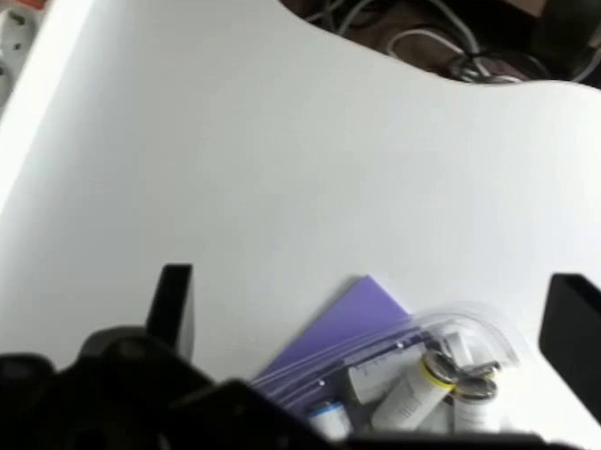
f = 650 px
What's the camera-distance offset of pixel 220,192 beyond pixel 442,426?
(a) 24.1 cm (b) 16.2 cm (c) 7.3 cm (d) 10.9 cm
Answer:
(c)
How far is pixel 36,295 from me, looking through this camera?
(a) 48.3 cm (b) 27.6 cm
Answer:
(a)
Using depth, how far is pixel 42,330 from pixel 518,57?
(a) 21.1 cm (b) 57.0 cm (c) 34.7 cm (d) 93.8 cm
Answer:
(d)
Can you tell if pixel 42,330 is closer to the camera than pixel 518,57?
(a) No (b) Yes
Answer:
(b)
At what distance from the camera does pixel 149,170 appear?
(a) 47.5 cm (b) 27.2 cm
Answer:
(a)
